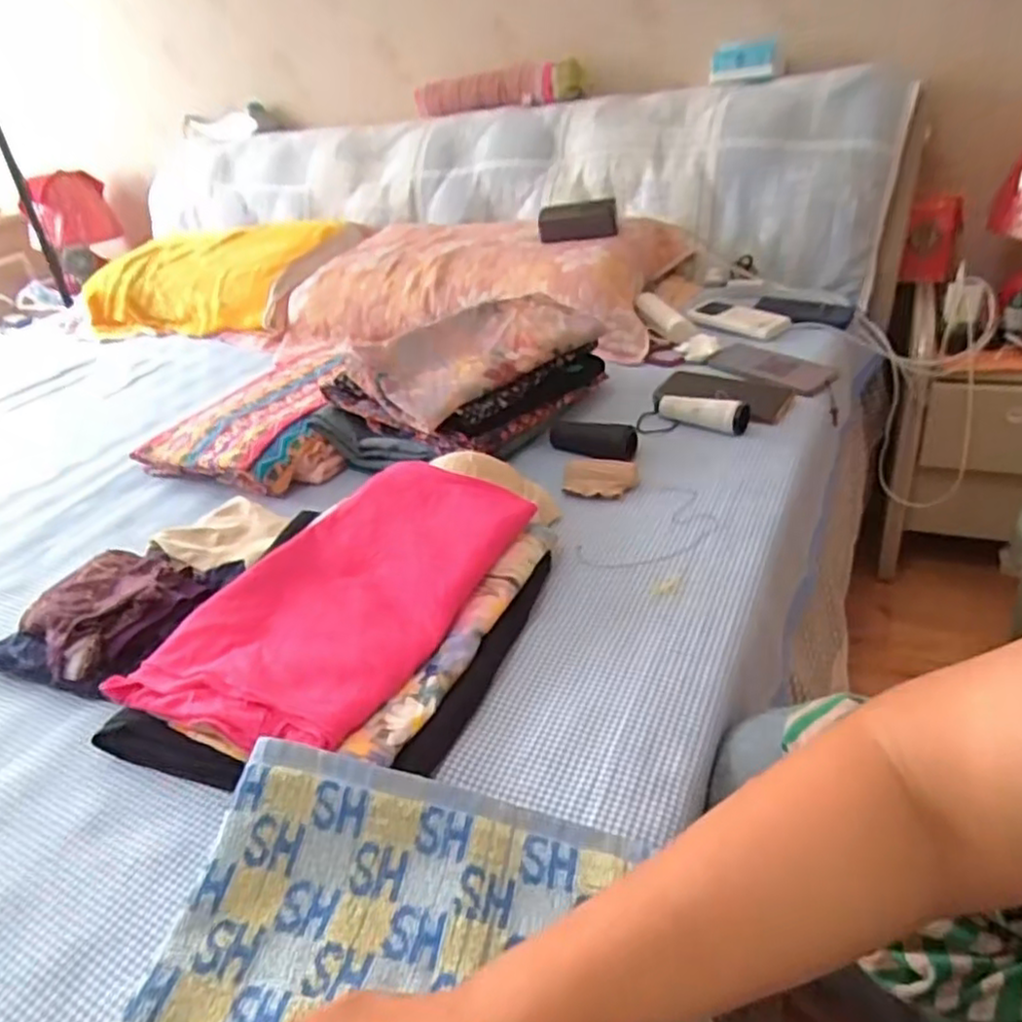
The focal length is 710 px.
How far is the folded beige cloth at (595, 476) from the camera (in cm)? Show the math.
Edges: (563, 476), (638, 482)
Real span ≈ 8.3 cm
Span in the image = √((638 − 563)² + (482 − 476)²) = 75 px
Distance = focal length × real span / span in the image = 710 × 8.3 / 75 = 78.6 cm
